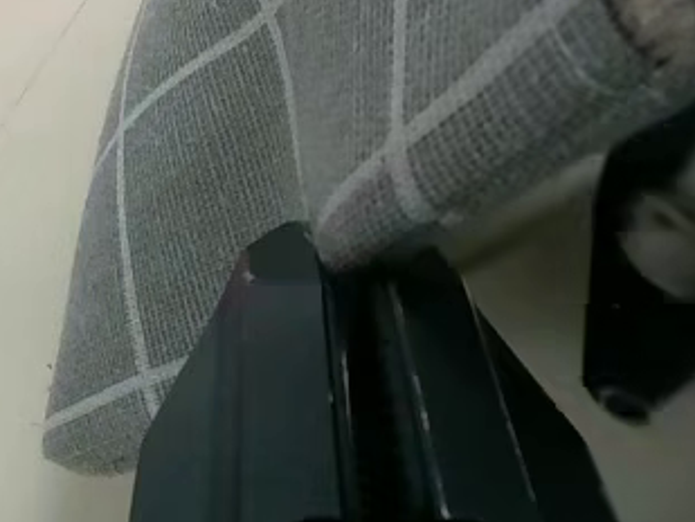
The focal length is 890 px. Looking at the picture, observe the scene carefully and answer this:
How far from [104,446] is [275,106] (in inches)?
1.98

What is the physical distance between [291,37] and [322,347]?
55 mm

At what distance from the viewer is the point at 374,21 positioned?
0.279 ft

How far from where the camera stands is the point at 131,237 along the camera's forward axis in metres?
0.124

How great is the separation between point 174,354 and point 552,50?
64 mm

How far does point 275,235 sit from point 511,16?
2.9 centimetres

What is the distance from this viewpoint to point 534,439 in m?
0.066

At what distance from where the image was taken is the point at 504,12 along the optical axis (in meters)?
0.070

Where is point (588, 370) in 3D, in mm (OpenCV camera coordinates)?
(23, 11, 90)

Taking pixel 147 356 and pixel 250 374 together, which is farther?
pixel 147 356

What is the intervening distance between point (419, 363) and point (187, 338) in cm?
5.0

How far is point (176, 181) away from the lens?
12.4 cm

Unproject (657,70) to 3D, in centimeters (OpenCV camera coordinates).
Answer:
(2.2, -1.4, 6.4)

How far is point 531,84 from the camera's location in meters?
0.067

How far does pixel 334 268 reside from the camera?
0.260 ft

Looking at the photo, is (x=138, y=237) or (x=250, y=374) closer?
(x=250, y=374)

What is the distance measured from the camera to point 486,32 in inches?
2.78

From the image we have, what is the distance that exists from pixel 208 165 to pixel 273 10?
23 mm

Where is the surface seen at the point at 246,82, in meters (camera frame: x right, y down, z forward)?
(-0.014, -0.024, 0.119)

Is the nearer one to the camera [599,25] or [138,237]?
[599,25]

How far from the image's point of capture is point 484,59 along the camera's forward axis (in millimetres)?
70
